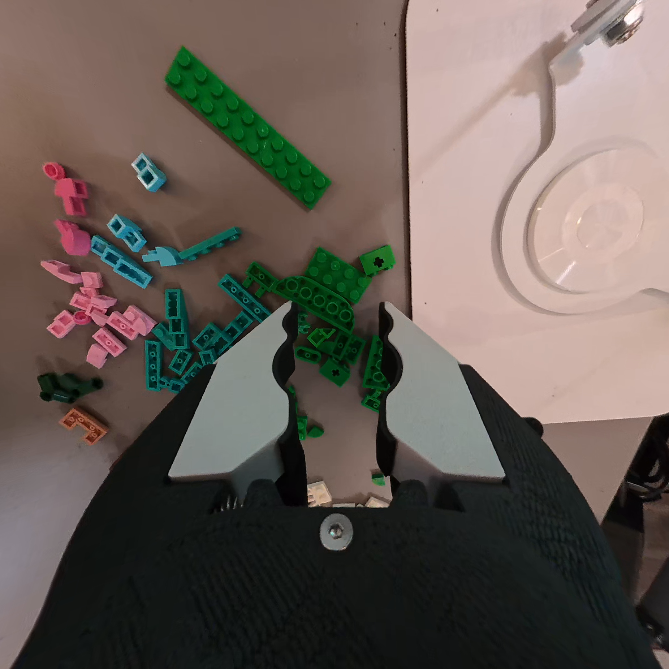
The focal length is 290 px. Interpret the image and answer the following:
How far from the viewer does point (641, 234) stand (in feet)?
0.43

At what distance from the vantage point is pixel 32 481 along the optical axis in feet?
0.69

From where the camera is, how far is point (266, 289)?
0.15 metres

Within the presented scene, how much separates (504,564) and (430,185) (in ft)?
0.46

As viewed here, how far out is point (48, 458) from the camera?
0.20 metres

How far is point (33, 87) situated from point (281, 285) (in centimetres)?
13.7

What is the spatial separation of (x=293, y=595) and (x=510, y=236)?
0.510 feet

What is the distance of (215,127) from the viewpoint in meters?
0.13

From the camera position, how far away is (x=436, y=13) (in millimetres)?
113

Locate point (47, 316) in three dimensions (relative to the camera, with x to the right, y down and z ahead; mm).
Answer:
(-161, -11, 166)

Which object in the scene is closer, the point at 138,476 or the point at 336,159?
the point at 138,476

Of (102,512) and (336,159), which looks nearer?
(102,512)

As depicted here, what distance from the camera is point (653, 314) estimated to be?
0.15m

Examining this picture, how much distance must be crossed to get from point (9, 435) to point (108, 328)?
0.369 ft

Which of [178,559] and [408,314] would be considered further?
[408,314]

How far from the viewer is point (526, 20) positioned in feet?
0.37

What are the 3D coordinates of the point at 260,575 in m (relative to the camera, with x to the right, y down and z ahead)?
(-0.011, 0.037, 0.046)

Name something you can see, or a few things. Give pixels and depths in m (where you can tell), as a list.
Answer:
- curved green plate (317,298): 0.155 m
- clear disc (555,208)
- long green plate (247,128): 0.130 m
